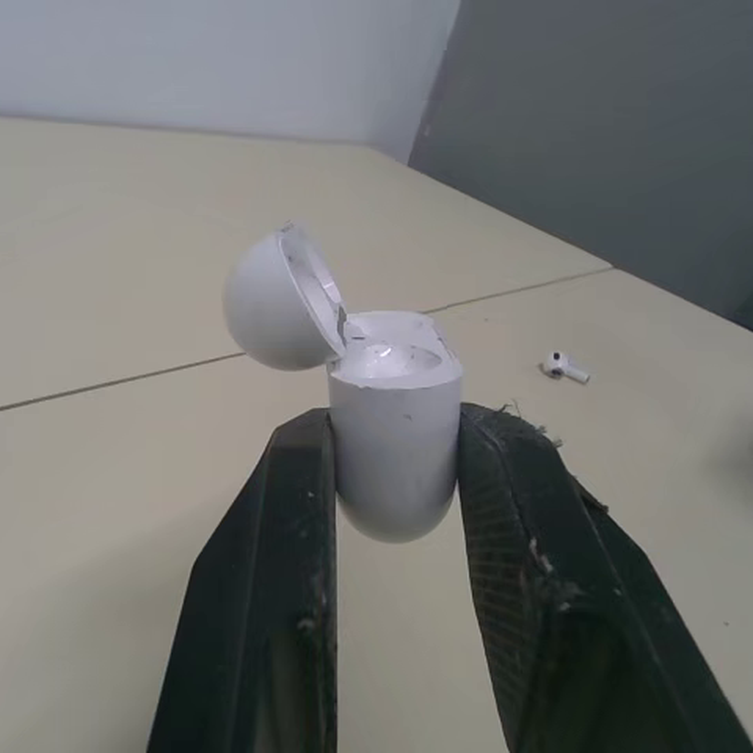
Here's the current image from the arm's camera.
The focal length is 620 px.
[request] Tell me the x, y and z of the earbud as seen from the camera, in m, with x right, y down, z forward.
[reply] (0.129, -0.006, 0.379)
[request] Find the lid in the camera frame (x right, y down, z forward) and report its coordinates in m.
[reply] (-0.009, -0.009, 0.092)
